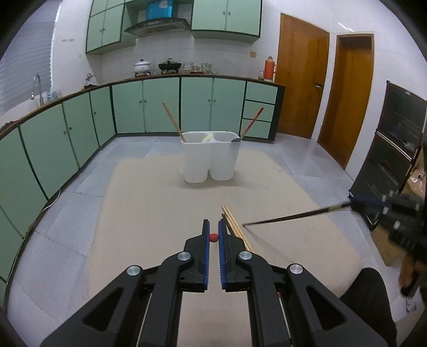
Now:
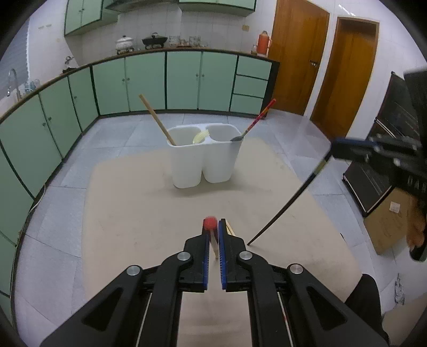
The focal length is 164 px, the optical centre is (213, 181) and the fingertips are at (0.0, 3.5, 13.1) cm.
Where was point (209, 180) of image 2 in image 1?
[214, 177]
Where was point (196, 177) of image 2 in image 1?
[203, 174]
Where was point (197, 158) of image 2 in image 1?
[204, 156]
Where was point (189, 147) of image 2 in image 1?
[197, 145]
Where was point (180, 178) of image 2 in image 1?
[189, 173]
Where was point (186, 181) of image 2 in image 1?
[195, 176]
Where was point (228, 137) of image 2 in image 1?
[229, 139]
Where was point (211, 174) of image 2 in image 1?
[215, 172]
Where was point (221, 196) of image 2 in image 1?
[224, 191]
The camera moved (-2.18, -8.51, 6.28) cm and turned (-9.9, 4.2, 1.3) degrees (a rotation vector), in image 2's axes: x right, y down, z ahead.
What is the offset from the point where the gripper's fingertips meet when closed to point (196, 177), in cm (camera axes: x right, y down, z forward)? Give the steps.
In image 1: (203, 174)
Lens distortion: small
Without the rotation = (203, 174) rotated by (9.9, -4.2, -1.3) degrees = (190, 145)
Shift in y = 145 − 177 = -32 px
Pixels from centre = 145 − 181 = -36 px
Depth = (focal length × move down − pixels from centre × move ahead) ÷ shift = (164 × (-8.51) − (-36) × 6.28) ÷ (-32) = (-1395.64 − (-226.08)) ÷ (-32) = -1169.56 ÷ (-32) = 36.5 cm
Right of the camera = (x − centre x) × depth ÷ focal length = (196 − 213) × 36.5 ÷ 164 = -3.8 cm
Down from the camera = (y − centre y) × depth ÷ focal length = (177 − 181) × 36.5 ÷ 164 = -0.9 cm
Offset = (right, down, depth) − fingertips = (-3.8, -0.9, 36.5) − (0.0, 3.5, 13.1) = (-3.8, -4.4, 23.4) cm
Is that point where the fingertips would close? no
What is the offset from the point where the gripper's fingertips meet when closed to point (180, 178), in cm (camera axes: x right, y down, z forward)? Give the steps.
In image 1: (189, 173)
Lens distortion: small
Without the rotation = (189, 173) rotated by (9.9, -4.2, -1.3) degrees = (175, 144)
Shift in y = 144 − 178 = -34 px
Pixels from centre = 144 − 181 = -37 px
Depth = (focal length × move down − pixels from centre × move ahead) ÷ shift = (164 × (-8.51) − (-37) × 6.28) ÷ (-34) = (-1395.64 − (-232.36)) ÷ (-34) = -1163.28 ÷ (-34) = 34.2 cm
Right of the camera = (x − centre x) × depth ÷ focal length = (180 − 213) × 34.2 ÷ 164 = -6.9 cm
Down from the camera = (y − centre y) × depth ÷ focal length = (178 − 181) × 34.2 ÷ 164 = -0.6 cm
Offset = (right, down, depth) − fingertips = (-6.9, -0.6, 34.2) − (0.0, 3.5, 13.1) = (-6.9, -4.1, 21.1) cm
Is that point where the fingertips would close? no
